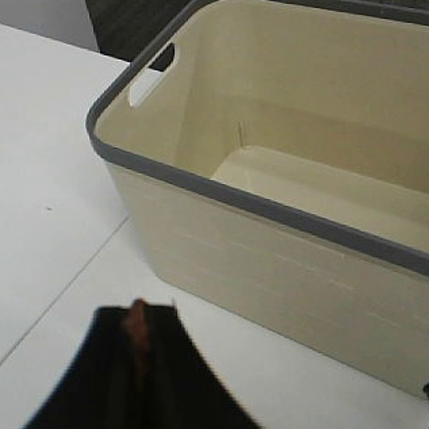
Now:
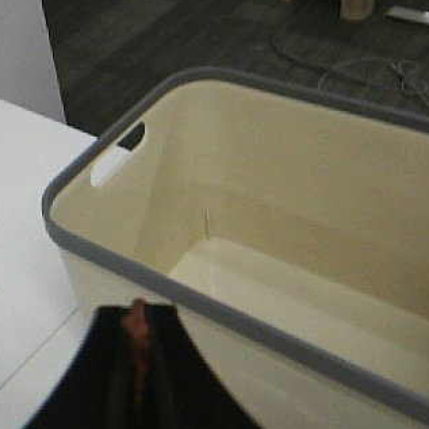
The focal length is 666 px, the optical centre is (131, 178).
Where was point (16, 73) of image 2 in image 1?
[48, 8]
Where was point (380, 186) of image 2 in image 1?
[402, 81]
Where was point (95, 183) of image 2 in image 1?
[133, 103]
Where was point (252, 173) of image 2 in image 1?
[280, 81]
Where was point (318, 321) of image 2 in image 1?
[350, 213]
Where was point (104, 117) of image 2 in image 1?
[137, 41]
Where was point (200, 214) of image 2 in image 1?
[235, 125]
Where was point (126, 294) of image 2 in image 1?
[170, 196]
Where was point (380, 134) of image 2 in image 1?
[399, 31]
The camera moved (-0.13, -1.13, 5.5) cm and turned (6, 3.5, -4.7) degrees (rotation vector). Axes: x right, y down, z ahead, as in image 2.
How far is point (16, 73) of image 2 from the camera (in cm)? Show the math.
In image 1: (48, 8)
Lens distortion: small
Without the rotation = (48, 8) rotated by (-6, -3.5, 4.7) degrees = (20, 72)
Parallax in x = 20 − 16 = 4 px, too small to triangulate
Depth by eye ≈ 142.0 cm
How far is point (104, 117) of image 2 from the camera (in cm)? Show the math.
In image 1: (137, 41)
Lens distortion: small
Without the rotation = (137, 41) rotated by (-6, -3.5, 4.7) degrees = (105, 112)
Parallax in y = 112 − 117 = -5 px, too small to triangulate
Depth by eye ≈ 220.5 cm
